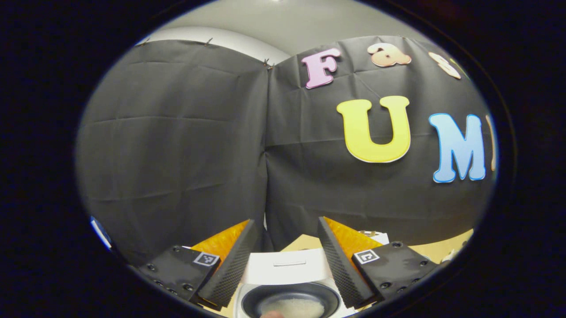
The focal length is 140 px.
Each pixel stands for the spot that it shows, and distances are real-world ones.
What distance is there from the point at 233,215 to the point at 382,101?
1.041 metres

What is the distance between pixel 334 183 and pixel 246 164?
0.519 meters

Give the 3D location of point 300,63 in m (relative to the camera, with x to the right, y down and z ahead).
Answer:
(0.110, -0.788, 0.767)

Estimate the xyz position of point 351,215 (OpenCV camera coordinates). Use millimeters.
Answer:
(318, 294, 579)

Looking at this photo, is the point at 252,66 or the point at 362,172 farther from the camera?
the point at 252,66

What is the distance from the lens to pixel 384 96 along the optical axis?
462 millimetres

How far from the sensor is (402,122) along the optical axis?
416 mm

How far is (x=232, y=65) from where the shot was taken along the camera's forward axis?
0.725 meters

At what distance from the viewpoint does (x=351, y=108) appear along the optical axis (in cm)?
57.5

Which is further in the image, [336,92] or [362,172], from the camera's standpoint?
[336,92]

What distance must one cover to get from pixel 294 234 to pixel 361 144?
721 mm

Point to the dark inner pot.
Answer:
[291,304]

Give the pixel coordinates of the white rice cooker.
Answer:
[285, 267]

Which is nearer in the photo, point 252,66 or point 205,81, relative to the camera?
point 205,81

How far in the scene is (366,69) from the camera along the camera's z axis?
1.619 feet

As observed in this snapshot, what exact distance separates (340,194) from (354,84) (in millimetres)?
633

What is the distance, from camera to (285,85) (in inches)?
33.62

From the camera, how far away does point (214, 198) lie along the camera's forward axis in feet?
2.245

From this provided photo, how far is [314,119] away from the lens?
2.342ft
